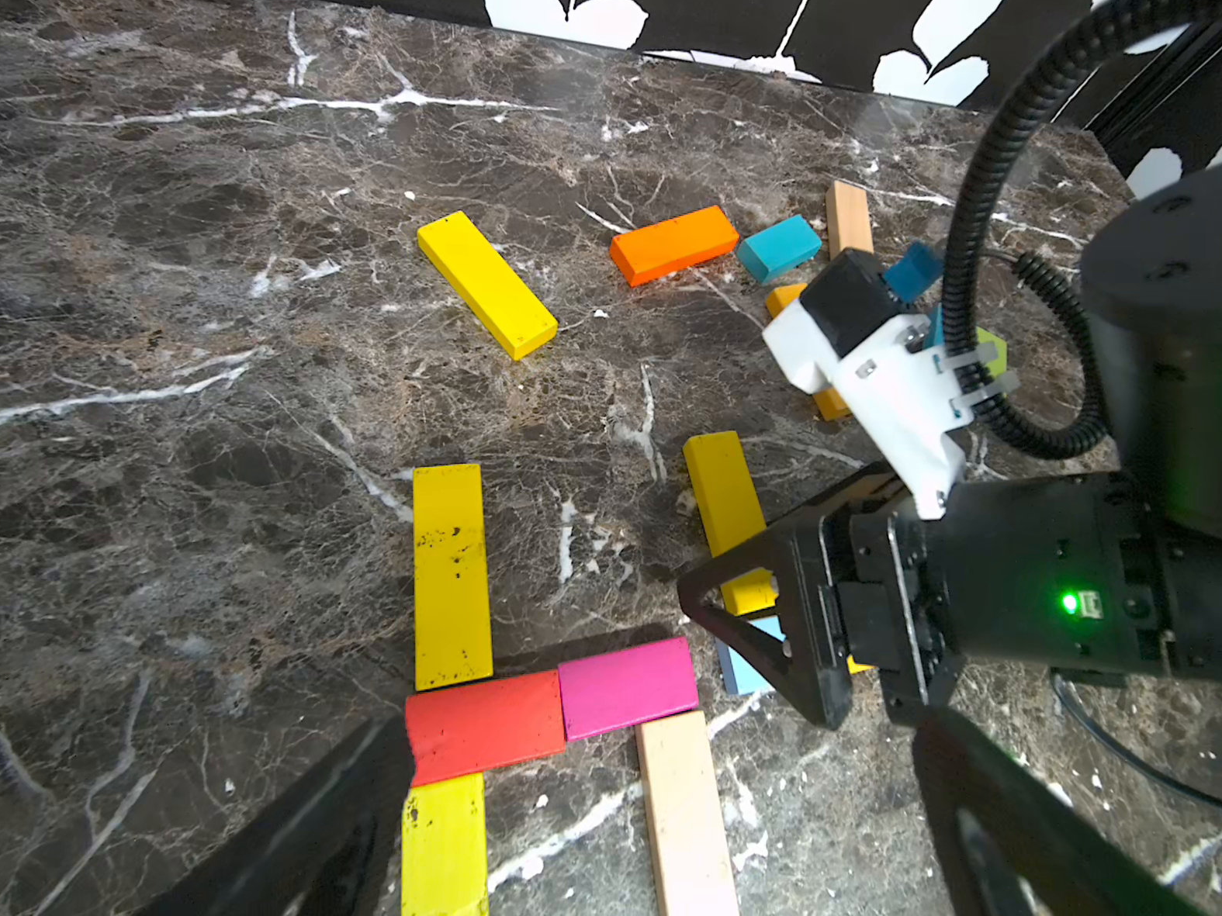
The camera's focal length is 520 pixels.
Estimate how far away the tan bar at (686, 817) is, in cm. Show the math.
Real size ≈ 3.1 cm
Endpoints: (647, 823), (722, 812)
Size in the image = √((722 − 647)² + (823 − 812)²) = 76 px
Depth = focal length × real size ÷ size in the image = 520 × 3.1 ÷ 76 = 21.2 cm
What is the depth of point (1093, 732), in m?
0.29
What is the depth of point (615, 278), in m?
0.34
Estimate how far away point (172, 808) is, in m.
0.18
